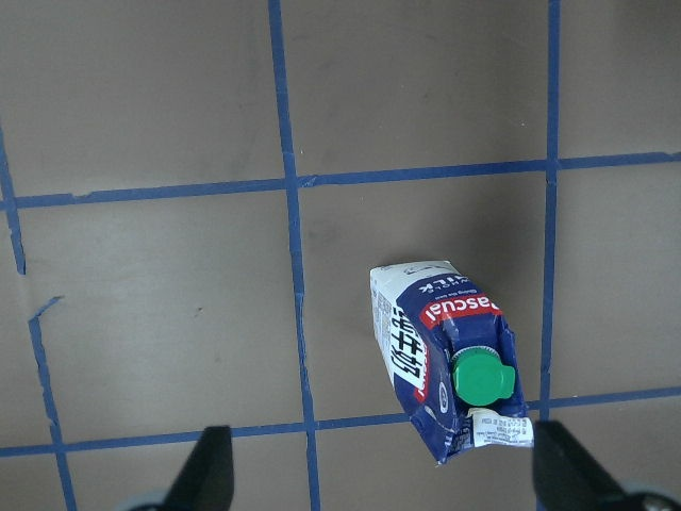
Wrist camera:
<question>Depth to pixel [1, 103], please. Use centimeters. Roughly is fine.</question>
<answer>Looks like 41 centimeters.</answer>
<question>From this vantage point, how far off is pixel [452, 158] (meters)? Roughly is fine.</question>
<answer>I'd say 0.44 meters.</answer>
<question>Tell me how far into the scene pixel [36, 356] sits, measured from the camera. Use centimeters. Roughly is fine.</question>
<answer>46 centimeters or so.</answer>
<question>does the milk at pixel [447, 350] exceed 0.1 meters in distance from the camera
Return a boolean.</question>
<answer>True</answer>
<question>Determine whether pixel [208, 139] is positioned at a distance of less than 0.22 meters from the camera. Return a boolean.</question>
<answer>False</answer>
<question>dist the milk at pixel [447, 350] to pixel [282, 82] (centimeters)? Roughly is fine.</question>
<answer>~27 centimeters</answer>
